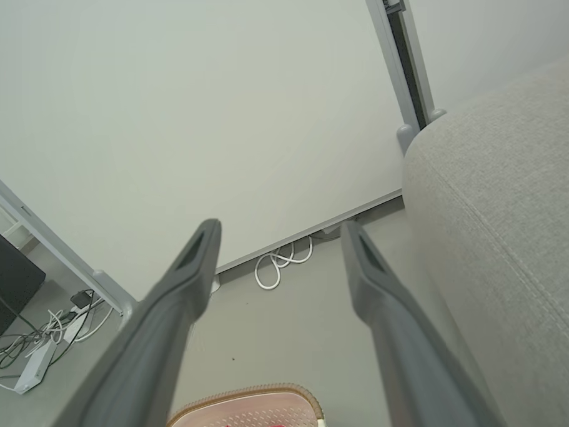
Q: Less than 1300 mm from the camera: is that where the spot at pixel (273, 176) is?
A: yes
Q: Which sits further from the lens, the spot at pixel (468, 249) or the spot at pixel (311, 339)? Use a full sentence.
A: Ranking the spot at pixel (311, 339) and the spot at pixel (468, 249) by depth, the farther comes out as the spot at pixel (311, 339).
Q: Distance of the spot at pixel (10, 225) from the lens? Use a full sentence.
A: Measured from the camera, the spot at pixel (10, 225) is 2473 mm away.
